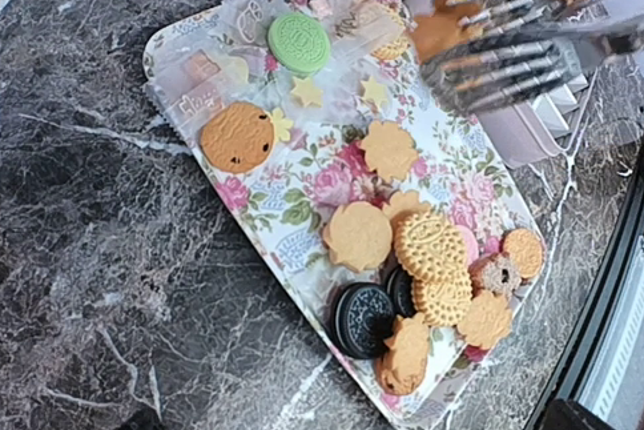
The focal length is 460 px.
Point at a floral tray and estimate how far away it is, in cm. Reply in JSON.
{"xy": [282, 203], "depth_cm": 26.3}
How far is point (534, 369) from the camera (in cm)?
35.7
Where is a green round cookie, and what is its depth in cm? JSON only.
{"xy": [300, 45], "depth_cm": 28.6}
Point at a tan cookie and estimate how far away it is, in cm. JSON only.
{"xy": [237, 139], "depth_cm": 24.8}
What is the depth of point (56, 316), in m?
0.186
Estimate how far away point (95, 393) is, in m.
0.187
